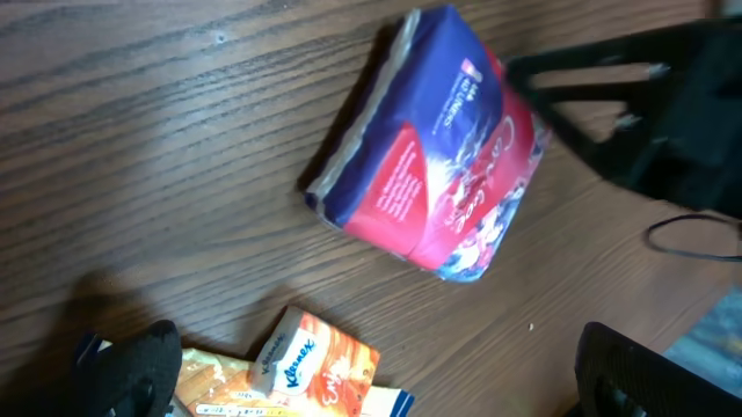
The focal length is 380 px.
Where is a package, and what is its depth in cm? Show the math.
Location: (419, 185)
Opposite edges: (385, 248), (494, 57)
Apparent span = √((494 - 385)² + (248 - 57)²) = 220 px
True span ≈ 12.7 cm
Distance = focal length × true span / apparent span = 380 × 12.7 / 220 = 21.9 cm
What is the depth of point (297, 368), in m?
0.216
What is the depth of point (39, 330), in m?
0.177
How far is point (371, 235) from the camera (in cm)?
20.5
